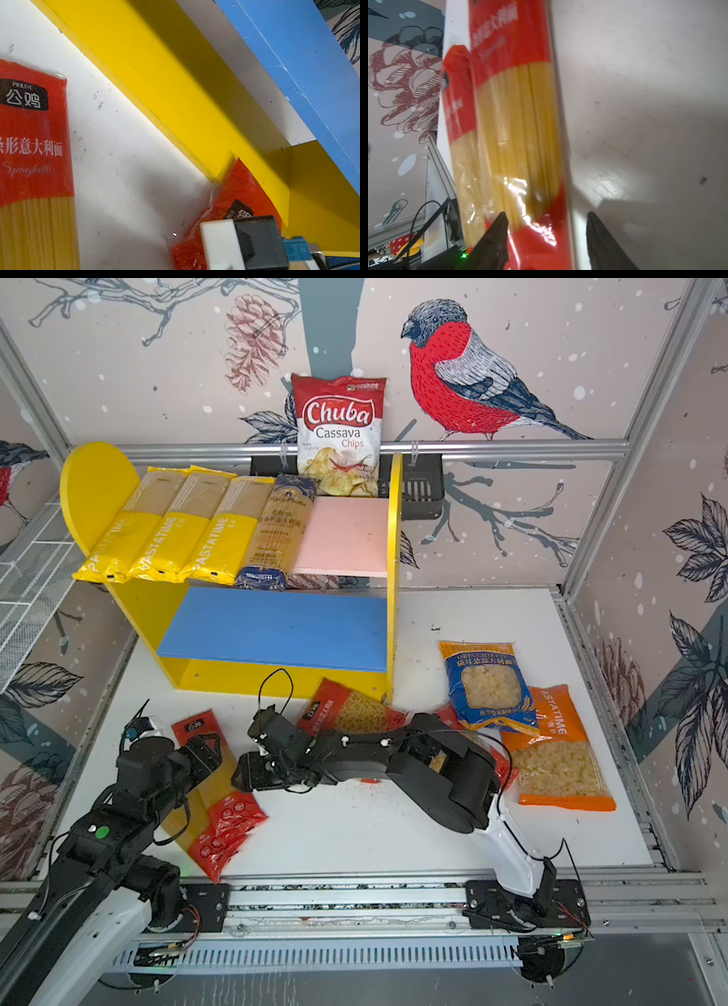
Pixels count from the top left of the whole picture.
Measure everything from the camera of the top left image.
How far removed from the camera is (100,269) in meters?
0.20

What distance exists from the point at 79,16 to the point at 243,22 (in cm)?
16.7

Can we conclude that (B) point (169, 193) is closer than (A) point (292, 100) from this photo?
No

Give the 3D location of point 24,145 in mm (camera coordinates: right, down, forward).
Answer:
(-111, 7, 153)

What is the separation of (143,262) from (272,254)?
12.5 cm

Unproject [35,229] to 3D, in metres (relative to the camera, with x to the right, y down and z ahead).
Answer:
(-0.097, 0.060, 0.146)

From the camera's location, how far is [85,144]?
0.23m

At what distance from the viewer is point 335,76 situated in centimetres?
33.3

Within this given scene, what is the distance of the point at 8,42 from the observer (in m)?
0.20

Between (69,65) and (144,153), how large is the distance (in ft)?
0.40

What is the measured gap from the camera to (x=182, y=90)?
1.140 feet

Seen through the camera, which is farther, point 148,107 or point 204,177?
point 204,177

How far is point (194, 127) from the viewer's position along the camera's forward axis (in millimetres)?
343

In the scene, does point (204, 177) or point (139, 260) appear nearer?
point (139, 260)

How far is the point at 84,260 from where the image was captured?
19.2 centimetres

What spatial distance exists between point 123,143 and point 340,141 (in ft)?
0.65

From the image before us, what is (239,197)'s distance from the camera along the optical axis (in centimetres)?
32.3

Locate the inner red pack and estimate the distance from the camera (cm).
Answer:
(15, 159), 14.7 cm
